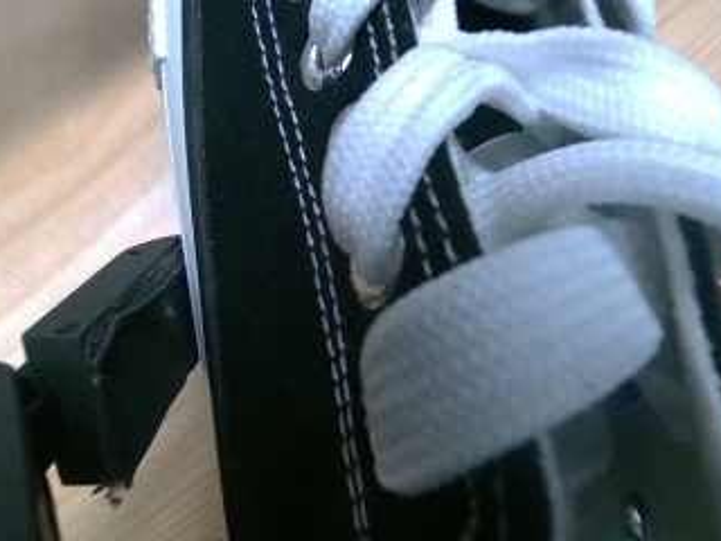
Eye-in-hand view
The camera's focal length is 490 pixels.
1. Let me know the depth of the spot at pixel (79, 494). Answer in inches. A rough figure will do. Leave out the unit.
5
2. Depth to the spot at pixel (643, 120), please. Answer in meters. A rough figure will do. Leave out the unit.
0.06
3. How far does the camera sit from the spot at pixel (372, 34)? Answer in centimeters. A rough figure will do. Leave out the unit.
6
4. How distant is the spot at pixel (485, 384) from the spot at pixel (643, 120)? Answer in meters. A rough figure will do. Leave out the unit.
0.04
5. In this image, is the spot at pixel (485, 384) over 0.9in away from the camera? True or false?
True.
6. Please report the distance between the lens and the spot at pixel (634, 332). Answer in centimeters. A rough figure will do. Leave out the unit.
5
